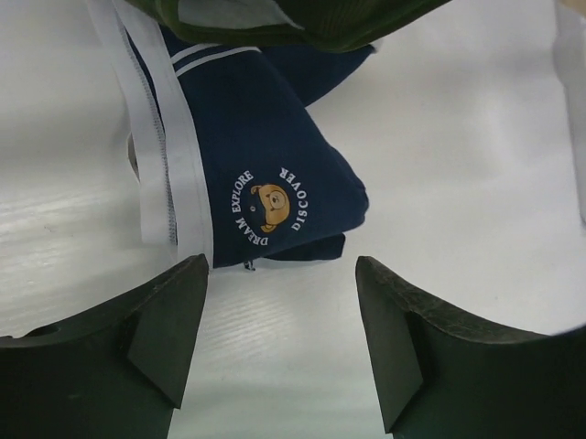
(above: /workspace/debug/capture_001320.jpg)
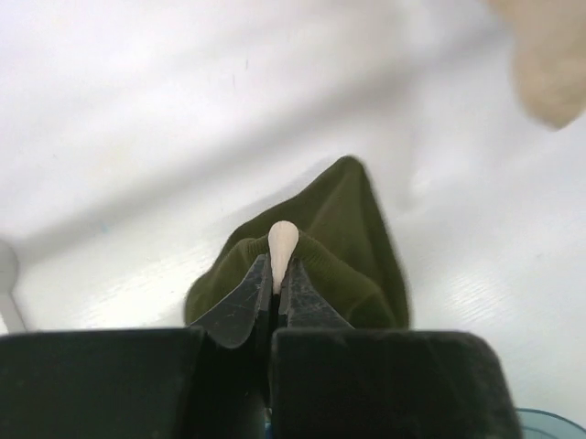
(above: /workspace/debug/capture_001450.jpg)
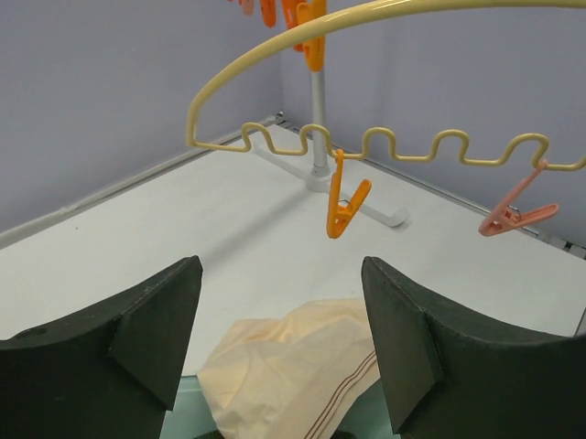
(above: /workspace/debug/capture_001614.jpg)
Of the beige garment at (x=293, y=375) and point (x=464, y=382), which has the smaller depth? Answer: point (x=464, y=382)
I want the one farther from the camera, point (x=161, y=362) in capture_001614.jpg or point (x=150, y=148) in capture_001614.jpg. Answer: point (x=150, y=148) in capture_001614.jpg
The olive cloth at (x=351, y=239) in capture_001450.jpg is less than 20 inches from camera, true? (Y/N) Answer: Y
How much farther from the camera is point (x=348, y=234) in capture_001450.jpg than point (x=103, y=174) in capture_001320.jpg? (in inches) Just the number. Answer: 4.0
